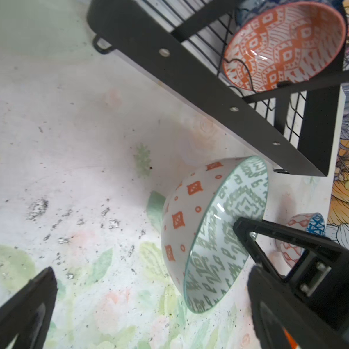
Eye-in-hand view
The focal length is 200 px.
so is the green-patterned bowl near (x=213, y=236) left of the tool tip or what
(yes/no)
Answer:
No.
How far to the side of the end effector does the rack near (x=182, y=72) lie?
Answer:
From here, 0.03 m to the right.
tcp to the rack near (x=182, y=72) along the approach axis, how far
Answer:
Approximately 0.13 m.
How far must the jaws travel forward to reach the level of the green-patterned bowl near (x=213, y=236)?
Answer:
0.09 m.
